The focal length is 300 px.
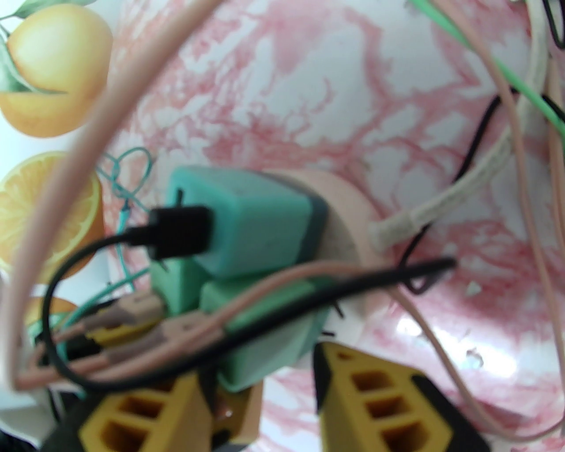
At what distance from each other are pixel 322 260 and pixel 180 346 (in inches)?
2.40

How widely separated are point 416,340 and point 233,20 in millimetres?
225

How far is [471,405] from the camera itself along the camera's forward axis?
0.289ft

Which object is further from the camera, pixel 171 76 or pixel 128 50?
pixel 128 50

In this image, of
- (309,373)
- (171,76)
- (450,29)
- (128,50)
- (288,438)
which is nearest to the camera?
(450,29)

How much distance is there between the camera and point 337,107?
131 millimetres

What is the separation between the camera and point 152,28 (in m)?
0.277

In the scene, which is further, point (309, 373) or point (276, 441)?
point (276, 441)

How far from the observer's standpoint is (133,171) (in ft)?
1.111

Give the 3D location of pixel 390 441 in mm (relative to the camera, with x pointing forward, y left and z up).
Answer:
(50, -31, -57)

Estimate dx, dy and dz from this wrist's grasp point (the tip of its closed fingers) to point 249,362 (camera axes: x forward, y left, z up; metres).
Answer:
(0.001, 0.008, -0.001)

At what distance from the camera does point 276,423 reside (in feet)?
0.658

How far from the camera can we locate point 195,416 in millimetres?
61

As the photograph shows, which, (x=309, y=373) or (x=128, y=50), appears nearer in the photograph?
(x=309, y=373)

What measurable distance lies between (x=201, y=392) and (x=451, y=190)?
10.9 cm

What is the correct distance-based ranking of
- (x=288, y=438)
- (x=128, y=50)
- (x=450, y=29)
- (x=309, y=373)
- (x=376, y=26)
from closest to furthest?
(x=450, y=29) → (x=376, y=26) → (x=309, y=373) → (x=288, y=438) → (x=128, y=50)

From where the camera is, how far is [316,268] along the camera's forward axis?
0.311 feet

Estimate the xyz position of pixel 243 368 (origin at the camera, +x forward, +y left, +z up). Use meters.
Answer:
(0.091, 0.007, -0.053)

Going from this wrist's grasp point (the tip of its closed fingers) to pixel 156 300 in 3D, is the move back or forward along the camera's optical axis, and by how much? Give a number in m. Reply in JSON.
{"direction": "forward", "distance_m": 0.028}

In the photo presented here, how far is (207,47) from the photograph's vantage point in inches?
7.84

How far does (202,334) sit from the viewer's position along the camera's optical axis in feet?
0.257

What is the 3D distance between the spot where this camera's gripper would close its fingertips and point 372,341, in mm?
69

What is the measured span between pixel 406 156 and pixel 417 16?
65 millimetres

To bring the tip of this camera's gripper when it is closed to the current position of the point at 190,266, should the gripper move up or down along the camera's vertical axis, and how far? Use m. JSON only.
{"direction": "up", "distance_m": 0.030}

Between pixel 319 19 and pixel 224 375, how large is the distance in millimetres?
170

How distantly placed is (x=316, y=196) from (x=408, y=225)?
3.9cm

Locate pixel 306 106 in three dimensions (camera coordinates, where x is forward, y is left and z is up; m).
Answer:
(0.144, -0.021, 0.055)
